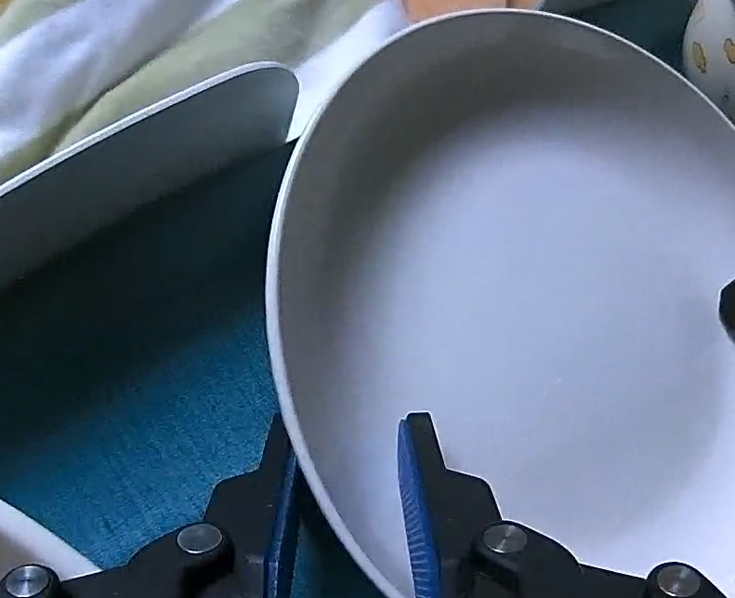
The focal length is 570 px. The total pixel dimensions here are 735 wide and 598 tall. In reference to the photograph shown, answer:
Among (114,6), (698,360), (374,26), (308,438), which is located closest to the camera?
(308,438)

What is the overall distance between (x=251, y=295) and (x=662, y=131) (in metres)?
0.14

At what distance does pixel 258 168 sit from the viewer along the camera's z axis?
5.58 inches

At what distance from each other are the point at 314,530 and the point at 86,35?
32.9 centimetres

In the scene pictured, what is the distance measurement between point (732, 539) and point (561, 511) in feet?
0.19

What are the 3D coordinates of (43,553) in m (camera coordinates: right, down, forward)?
(-0.056, 0.045, 0.080)

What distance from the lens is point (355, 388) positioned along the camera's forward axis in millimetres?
124

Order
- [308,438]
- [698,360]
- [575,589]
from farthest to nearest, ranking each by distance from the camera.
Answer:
[698,360] > [308,438] > [575,589]

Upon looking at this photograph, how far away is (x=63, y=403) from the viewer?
0.384ft

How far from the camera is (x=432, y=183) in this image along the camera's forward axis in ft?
0.48

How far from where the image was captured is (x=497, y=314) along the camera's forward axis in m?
0.14

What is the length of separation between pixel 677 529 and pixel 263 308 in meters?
0.13

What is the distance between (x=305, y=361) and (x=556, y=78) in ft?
0.38

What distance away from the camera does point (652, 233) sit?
0.17 m

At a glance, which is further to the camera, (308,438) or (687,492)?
(687,492)

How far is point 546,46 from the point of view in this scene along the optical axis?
0.15 meters

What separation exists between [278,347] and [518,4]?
47.1 centimetres

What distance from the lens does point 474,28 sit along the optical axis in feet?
0.47

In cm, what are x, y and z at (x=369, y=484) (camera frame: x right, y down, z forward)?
(0.1, 3.9, 11.5)

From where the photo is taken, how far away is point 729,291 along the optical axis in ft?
0.52

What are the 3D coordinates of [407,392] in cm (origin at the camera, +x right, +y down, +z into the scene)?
(0.9, 2.1, 13.0)

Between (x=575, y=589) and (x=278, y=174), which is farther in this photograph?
(x=278, y=174)

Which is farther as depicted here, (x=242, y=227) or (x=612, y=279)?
(x=612, y=279)
